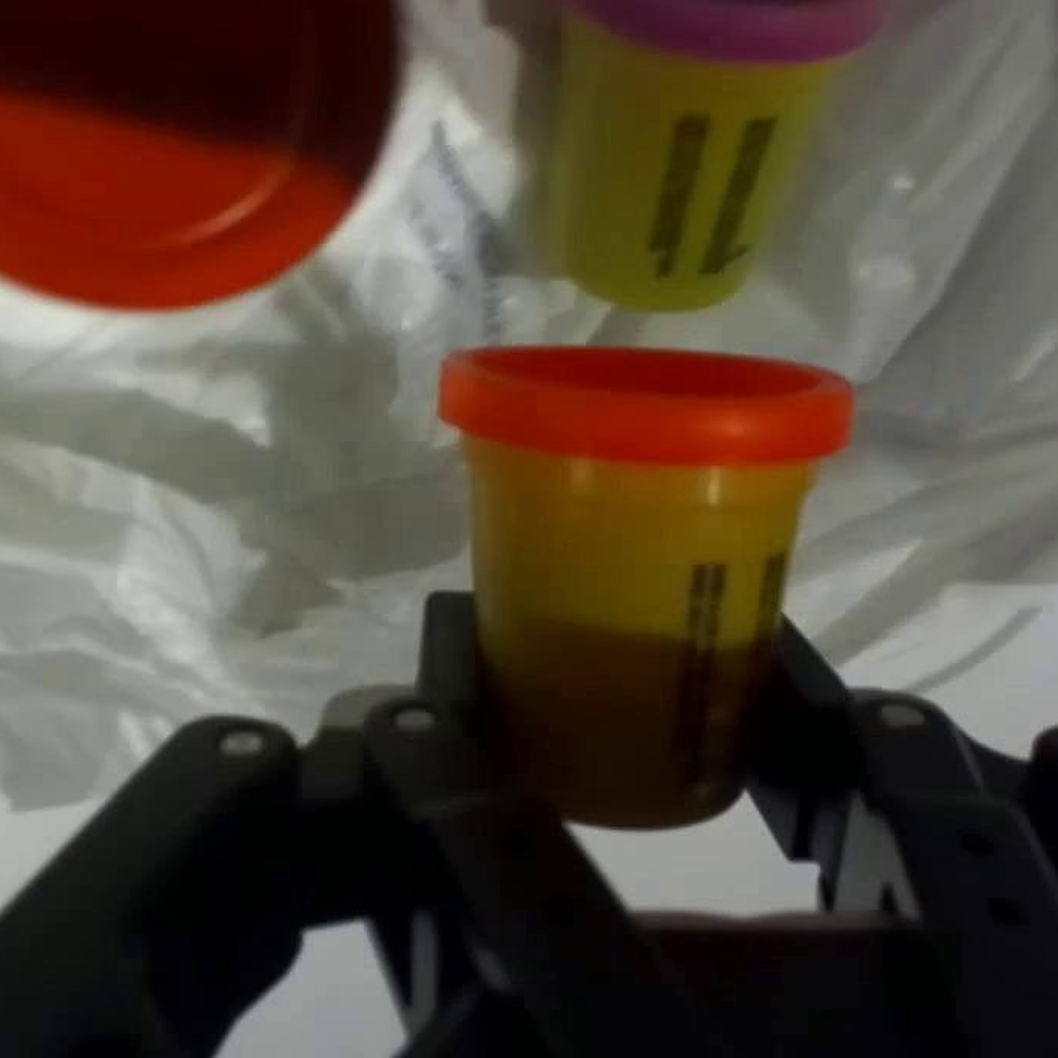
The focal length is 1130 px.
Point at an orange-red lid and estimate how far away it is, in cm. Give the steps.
Position in the image: (646, 429)
Endpoints: (441, 394), (852, 419)
Size in pixels = √((852 − 441)² + (419 − 394)²) = 412 px
Actual size ≈ 4.5 cm
Depth = focal length × actual size ÷ size in pixels = 1130 × 4.5 ÷ 412 = 12.3 cm
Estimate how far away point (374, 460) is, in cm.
23.3
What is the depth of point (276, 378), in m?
0.221
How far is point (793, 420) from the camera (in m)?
0.118
